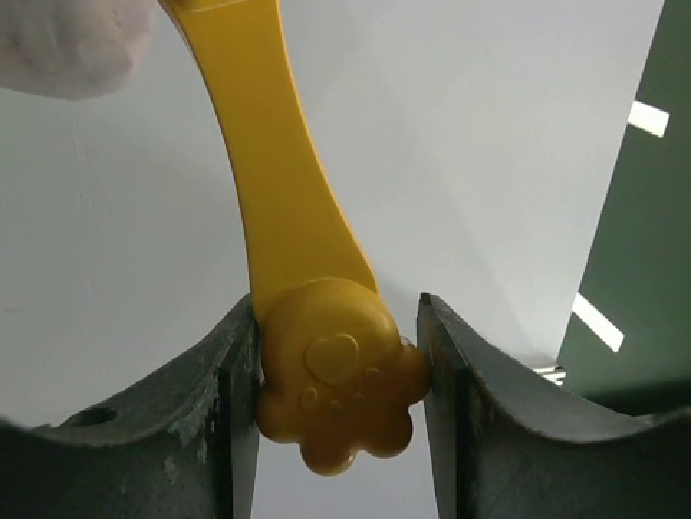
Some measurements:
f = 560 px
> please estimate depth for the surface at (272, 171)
4.7 inches.
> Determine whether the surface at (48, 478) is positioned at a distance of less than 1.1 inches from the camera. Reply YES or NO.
NO.
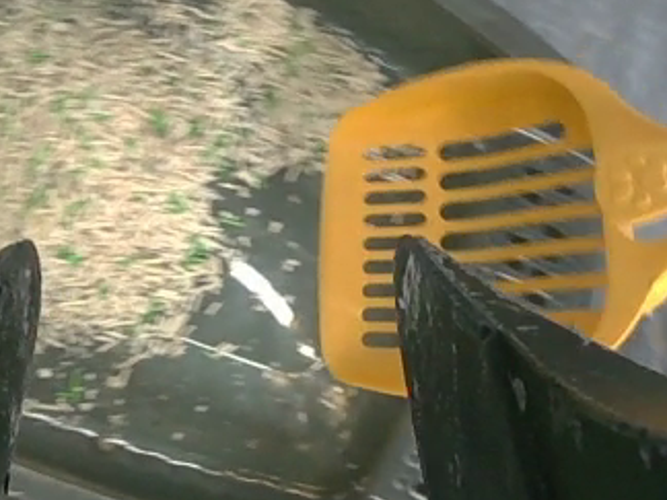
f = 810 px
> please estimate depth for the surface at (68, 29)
12.8 inches.
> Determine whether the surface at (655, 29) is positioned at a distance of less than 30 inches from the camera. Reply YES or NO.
YES.
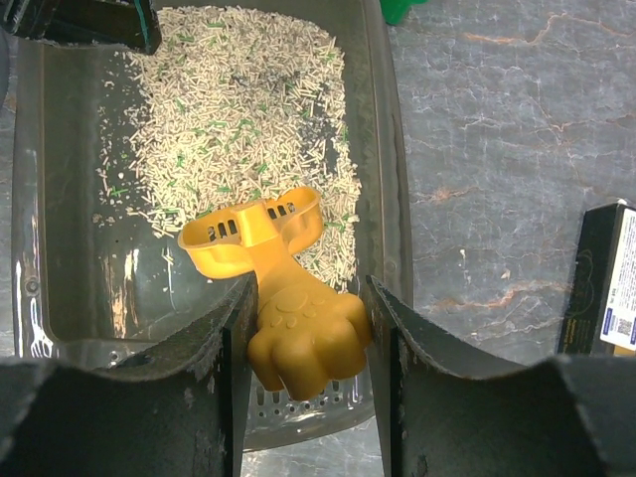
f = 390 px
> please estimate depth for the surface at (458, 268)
14.1 inches.
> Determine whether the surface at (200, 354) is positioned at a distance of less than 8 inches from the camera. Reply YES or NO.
YES.
